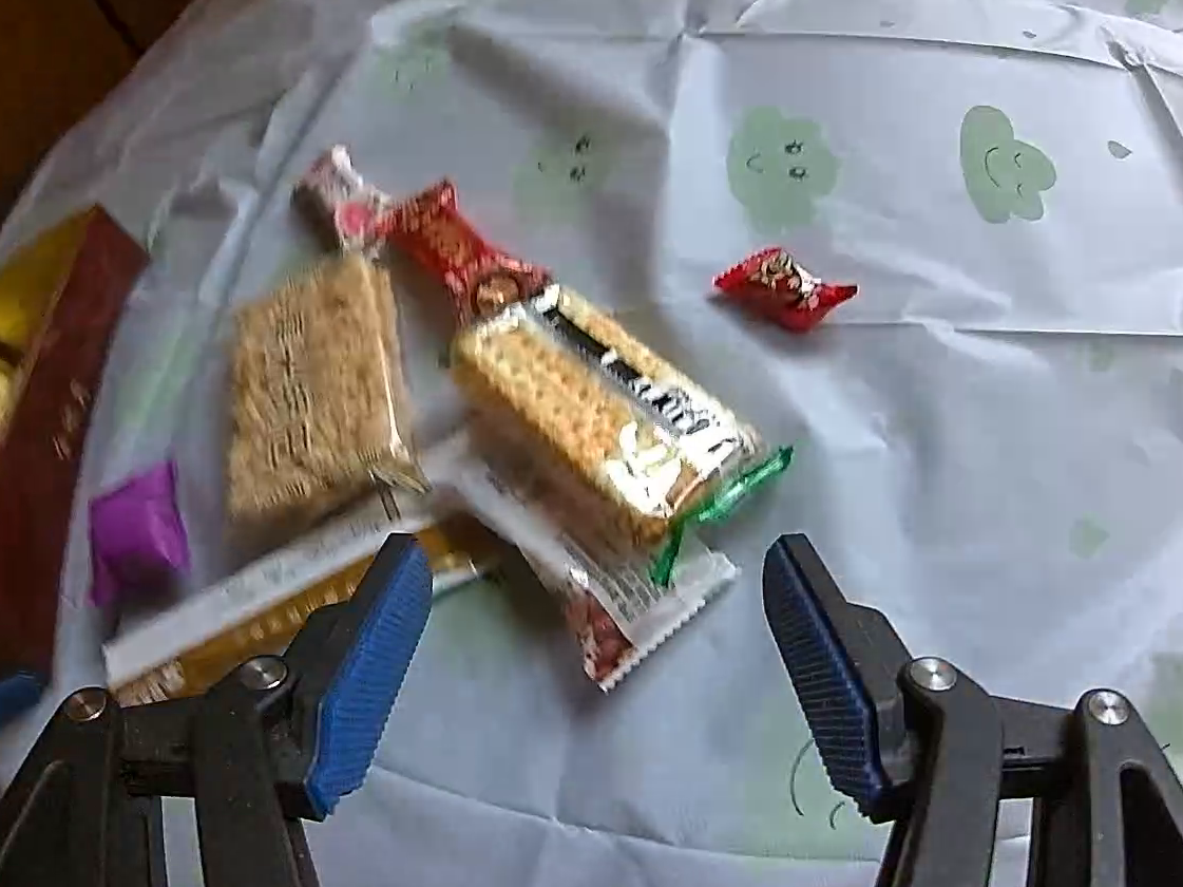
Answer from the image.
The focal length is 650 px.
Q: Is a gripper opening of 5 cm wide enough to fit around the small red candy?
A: yes
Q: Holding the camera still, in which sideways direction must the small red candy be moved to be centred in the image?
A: left
